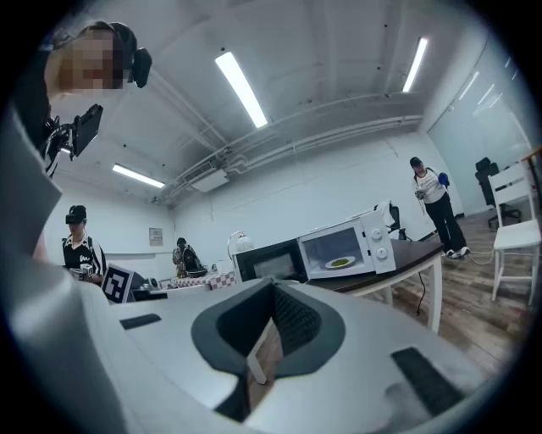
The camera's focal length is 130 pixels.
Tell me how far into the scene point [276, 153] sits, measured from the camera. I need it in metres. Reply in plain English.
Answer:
It's about 2.61 metres away.
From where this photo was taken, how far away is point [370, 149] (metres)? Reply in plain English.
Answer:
Approximately 2.36 metres.
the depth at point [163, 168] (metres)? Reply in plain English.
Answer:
2.60 metres from the camera.
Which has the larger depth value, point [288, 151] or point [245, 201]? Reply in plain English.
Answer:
My answer is point [245, 201].
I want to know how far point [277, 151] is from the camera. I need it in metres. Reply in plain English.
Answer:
The camera is 2.52 metres from point [277, 151].
